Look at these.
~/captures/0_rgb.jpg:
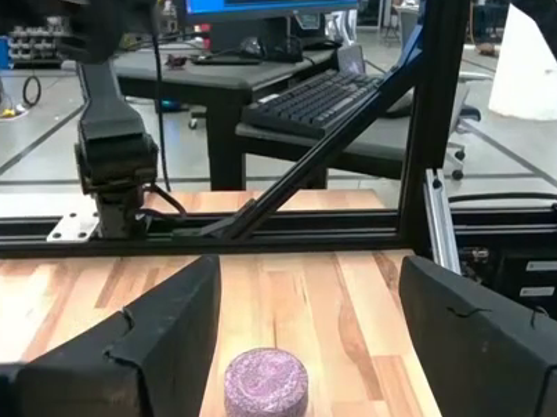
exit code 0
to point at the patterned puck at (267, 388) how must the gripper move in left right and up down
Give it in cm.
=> 1.4 centimetres to the left, 17.8 centimetres down.
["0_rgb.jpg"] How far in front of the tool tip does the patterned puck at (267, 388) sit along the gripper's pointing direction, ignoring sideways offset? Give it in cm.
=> About 15.1 centimetres.
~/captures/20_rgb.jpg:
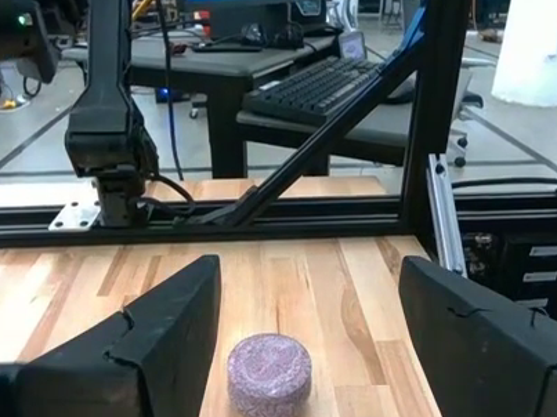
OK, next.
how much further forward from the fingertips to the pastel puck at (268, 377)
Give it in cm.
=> About 15.2 centimetres.
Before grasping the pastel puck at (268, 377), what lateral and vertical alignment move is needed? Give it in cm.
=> 1.3 centimetres to the left, 16.9 centimetres down.
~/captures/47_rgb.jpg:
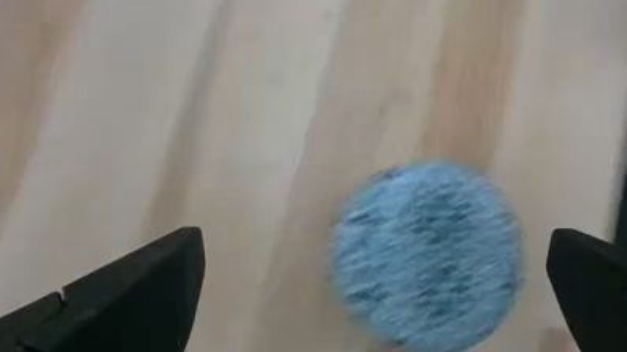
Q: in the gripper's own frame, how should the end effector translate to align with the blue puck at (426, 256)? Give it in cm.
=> 1.8 centimetres to the right, 2.5 centimetres down.
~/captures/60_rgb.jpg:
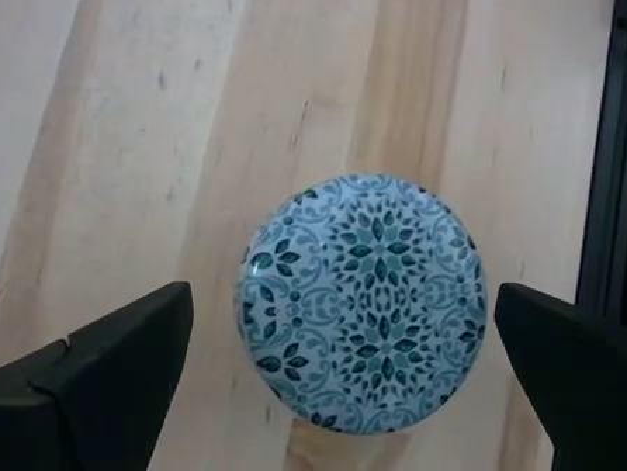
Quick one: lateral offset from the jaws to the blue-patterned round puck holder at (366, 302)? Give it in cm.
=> 0.3 centimetres to the right.
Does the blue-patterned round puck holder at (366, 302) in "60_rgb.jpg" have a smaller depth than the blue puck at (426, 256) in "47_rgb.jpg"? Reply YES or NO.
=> YES.
